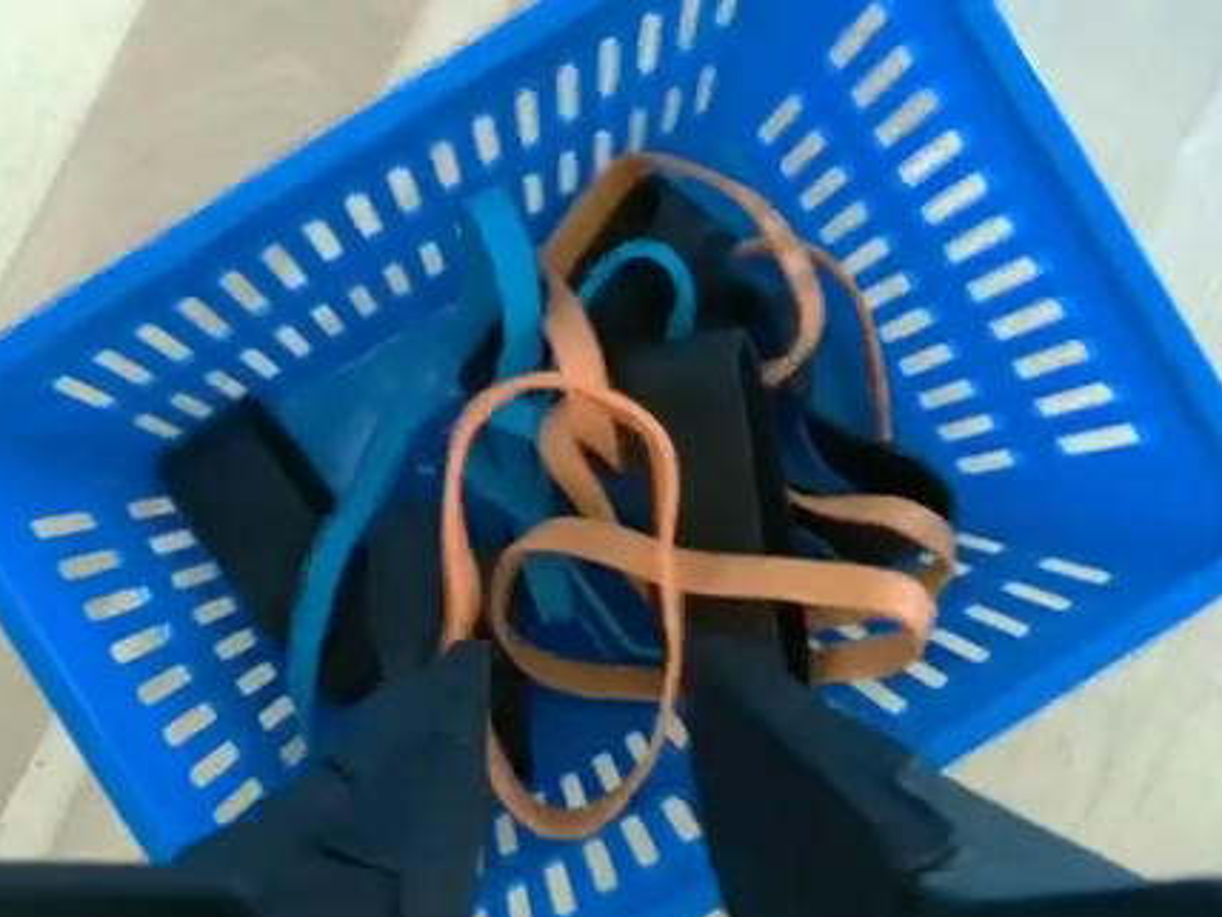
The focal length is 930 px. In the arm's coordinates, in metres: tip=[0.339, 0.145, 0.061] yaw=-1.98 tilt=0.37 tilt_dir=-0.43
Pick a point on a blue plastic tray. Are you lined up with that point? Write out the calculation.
Blue plastic tray: at (869, 104)
Where the gripper would land: (555, 638)
Gap right in the image: about 0.047 m
Gap up in the image: about 0.083 m
Image right, in the arm's axes = (cos(yaw), sin(yaw)) = (cos(-1.98), sin(-1.98)) = (-0.398, -0.917)
Image up, in the arm's axes = (-sin(yaw), cos(yaw)) = (0.917, -0.398)
Move = gap right * image right + gap up * image up = 0.047 * (-0.398, -0.917) + 0.083 * (0.917, -0.398) = (0.057, -0.076) m
Goal = tip + move = (0.339, 0.145) + (0.057, -0.076) = (0.396, 0.069) m
Length of the move = sqrt(0.057^2 + (-0.076)^2) = 0.095 m
Lined up (within 0.02 m)? 0.095 >= 0.02, so no
